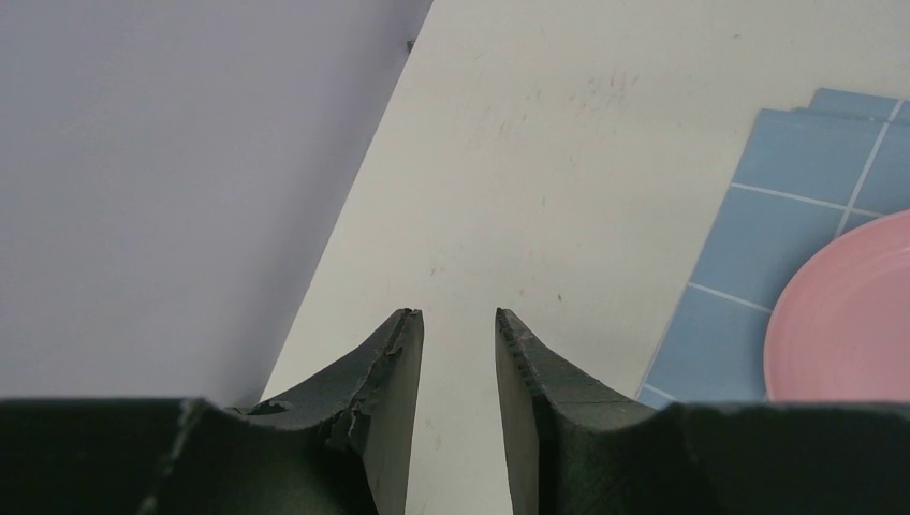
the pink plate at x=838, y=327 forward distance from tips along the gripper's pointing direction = 3 inches
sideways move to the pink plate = 9 inches right
